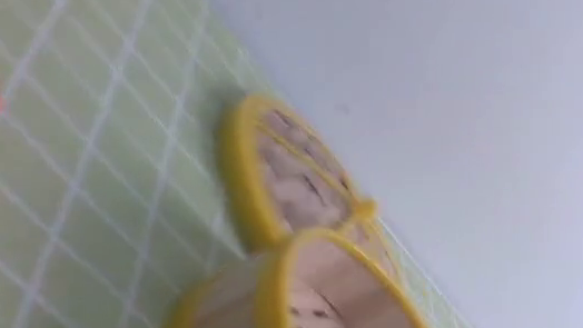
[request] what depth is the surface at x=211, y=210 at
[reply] roughly 57.7cm
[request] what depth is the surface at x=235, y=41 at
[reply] roughly 77.4cm
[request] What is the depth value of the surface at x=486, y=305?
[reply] roughly 94.6cm
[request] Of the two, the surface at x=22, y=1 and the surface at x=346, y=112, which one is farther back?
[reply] the surface at x=346, y=112
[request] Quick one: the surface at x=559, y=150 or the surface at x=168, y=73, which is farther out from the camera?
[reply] the surface at x=559, y=150
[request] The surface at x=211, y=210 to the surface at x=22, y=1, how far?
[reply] roughly 15.0cm
